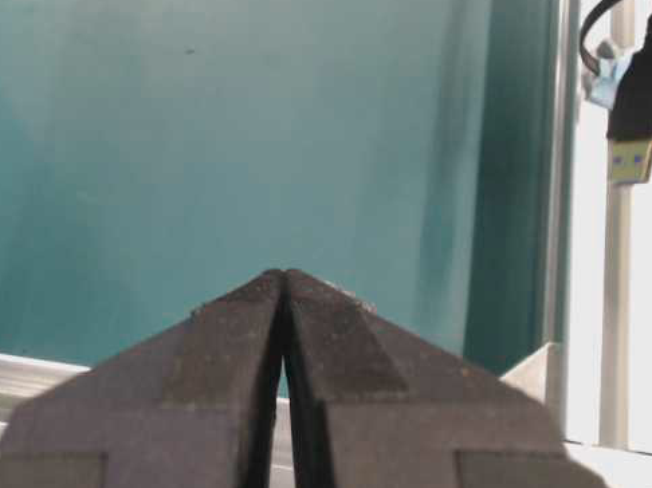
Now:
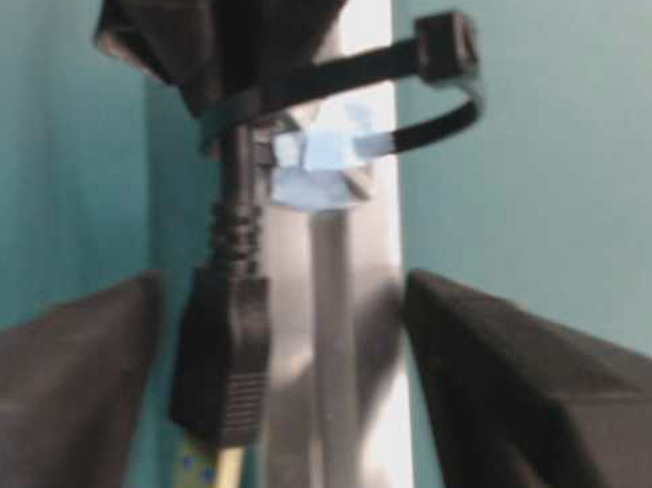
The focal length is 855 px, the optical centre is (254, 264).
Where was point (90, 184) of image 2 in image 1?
[448, 100]
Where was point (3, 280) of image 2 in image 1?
[387, 144]
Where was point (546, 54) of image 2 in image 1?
out of view
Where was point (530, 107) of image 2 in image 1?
out of view
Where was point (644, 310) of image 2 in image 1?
out of view
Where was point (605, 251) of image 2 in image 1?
out of view
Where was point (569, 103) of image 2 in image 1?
out of view
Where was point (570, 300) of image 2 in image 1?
out of view
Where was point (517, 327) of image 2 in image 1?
on the gripper
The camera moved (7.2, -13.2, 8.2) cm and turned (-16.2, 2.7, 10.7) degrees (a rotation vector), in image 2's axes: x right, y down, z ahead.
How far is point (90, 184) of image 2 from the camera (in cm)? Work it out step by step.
Match in image 1: (448, 100)
Lens distortion: small
Corrected for the turn = (448, 100) rotated by (16.2, -2.7, -10.7) degrees = (363, -203)
Shift in y = -203 − 184 = -387 px
Pixels from centre = -203 − 264 = -467 px
Depth = (focal length × move down − pixels from centre × move ahead) ÷ shift = (855 × (-13.2) − (-467) × 8.2) ÷ (-387) = (-11286 − (-3829.4)) ÷ (-387) = -7456.6 ÷ (-387) = 19.3 cm
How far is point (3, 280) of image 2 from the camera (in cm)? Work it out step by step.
Match in image 1: (387, 144)
Lens distortion: small
Corrected for the turn = (387, 144) rotated by (16.2, -2.7, -10.7) degrees = (305, -139)
Shift in y = -139 − 280 = -419 px
Pixels from centre = -139 − 264 = -403 px
Depth = (focal length × move down − pixels from centre × move ahead) ÷ shift = (855 × (-13.2) − (-403) × 8.2) ÷ (-419) = (-11286 − (-3304.6)) ÷ (-419) = -7981.4 ÷ (-419) = 19.0 cm
